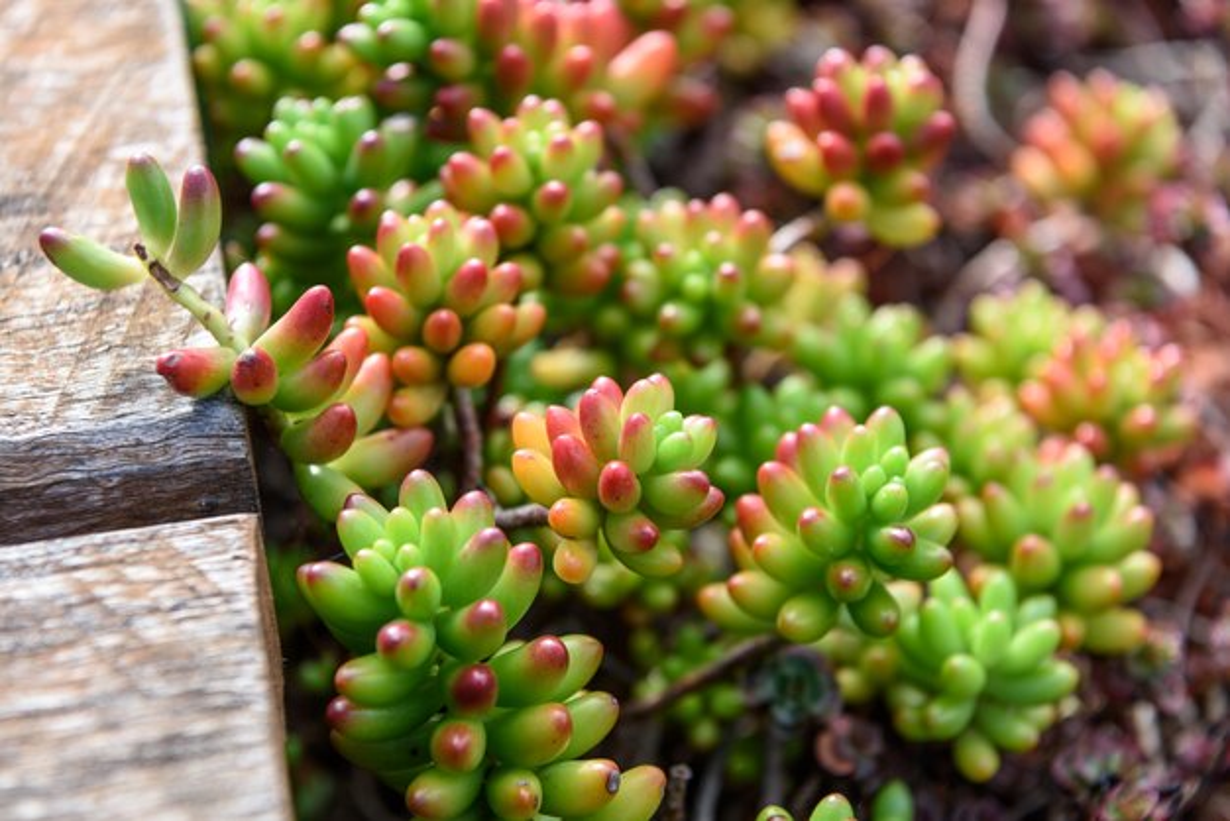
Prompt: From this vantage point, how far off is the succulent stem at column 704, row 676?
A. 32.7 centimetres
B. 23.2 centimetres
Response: A

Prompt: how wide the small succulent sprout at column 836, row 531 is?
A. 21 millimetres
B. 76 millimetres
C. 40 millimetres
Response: C

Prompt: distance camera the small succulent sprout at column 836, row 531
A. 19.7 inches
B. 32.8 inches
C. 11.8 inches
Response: C

